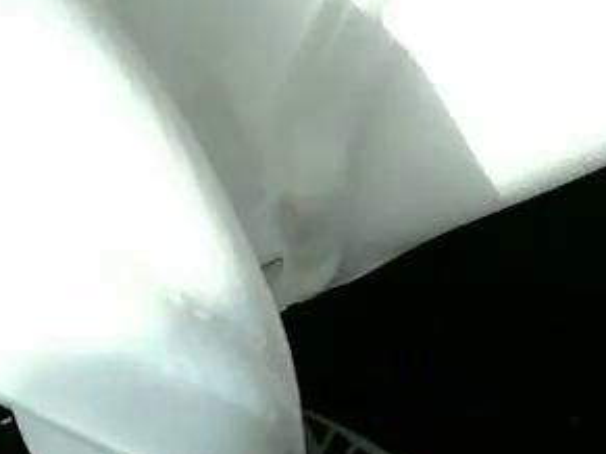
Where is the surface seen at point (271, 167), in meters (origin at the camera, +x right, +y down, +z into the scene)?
(-0.006, -0.012, 0.189)

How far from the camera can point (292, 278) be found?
0.200 metres

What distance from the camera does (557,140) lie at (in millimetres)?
194

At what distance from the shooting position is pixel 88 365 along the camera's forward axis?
0.416 ft

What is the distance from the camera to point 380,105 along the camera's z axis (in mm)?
192

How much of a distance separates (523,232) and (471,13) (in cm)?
4.9

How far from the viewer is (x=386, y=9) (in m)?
0.186

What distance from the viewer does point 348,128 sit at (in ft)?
0.626

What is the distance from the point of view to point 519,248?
20.7 centimetres

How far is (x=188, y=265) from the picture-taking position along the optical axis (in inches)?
4.99

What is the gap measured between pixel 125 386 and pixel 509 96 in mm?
104

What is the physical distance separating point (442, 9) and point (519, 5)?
0.015 metres

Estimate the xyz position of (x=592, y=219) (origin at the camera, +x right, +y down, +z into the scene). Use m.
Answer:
(0.062, -0.002, 0.203)

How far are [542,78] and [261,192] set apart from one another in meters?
0.060

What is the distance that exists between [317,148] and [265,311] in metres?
0.066

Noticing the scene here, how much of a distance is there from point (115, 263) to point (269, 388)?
0.087 ft

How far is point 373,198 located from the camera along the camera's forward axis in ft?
0.647

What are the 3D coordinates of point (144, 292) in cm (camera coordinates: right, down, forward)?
(-2.1, 0.9, 12.7)
